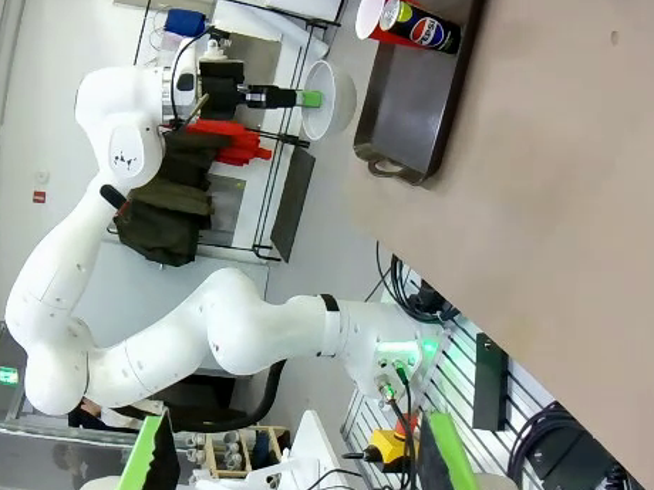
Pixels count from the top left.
Measured point to point, the surface at (245, 226) and the surface at (256, 435) are 6 feet apart.
Of the surface at (452, 68) and the surface at (425, 374), the lower depth value goes to the surface at (452, 68).
In camera coordinates, the surface at (245, 226) has a depth of 14 feet.
The surface at (256, 435) has a depth from the camera of 12 feet.
In this image, the depth of the surface at (26, 176) is roughly 12 feet.
The distance between the lens and the surface at (71, 188) is 12 feet.
The segment joining the surface at (26, 176) and the surface at (425, 374) has a length of 13 feet.
